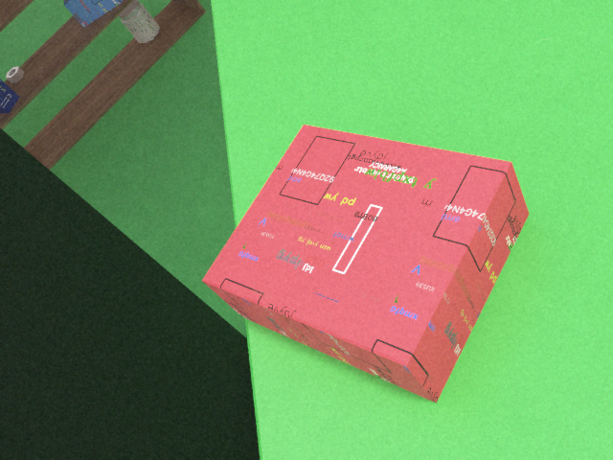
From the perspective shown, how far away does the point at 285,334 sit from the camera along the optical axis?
266mm

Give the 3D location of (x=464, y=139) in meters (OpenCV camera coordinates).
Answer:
(0.067, -0.038, 0.286)

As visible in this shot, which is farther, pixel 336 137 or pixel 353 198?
pixel 336 137

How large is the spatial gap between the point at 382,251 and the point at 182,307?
834 millimetres

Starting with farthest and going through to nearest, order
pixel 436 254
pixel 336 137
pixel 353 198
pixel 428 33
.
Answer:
1. pixel 428 33
2. pixel 336 137
3. pixel 353 198
4. pixel 436 254

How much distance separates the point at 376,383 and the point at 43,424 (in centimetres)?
52.4

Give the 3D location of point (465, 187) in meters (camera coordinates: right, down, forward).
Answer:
(0.054, -0.015, 0.230)

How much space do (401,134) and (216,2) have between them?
0.655ft

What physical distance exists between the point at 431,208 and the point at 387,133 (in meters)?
0.084

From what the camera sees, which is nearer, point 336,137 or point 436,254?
point 436,254

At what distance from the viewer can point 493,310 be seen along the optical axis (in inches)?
9.34

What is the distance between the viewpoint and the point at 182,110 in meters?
1.691

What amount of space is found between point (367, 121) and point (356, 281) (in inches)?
4.45

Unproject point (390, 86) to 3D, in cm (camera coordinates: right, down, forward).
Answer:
(4.0, -6.9, 32.3)

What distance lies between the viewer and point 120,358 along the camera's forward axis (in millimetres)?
824

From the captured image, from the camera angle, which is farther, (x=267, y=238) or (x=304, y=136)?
(x=304, y=136)

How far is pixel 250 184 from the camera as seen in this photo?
32.9 centimetres

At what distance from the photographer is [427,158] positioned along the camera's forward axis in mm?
244

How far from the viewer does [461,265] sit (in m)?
0.217

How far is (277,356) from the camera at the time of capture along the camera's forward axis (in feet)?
0.874

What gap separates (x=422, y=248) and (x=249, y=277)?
0.217ft

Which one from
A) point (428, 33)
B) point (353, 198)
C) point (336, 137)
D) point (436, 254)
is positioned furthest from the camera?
point (428, 33)

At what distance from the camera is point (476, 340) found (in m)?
0.234
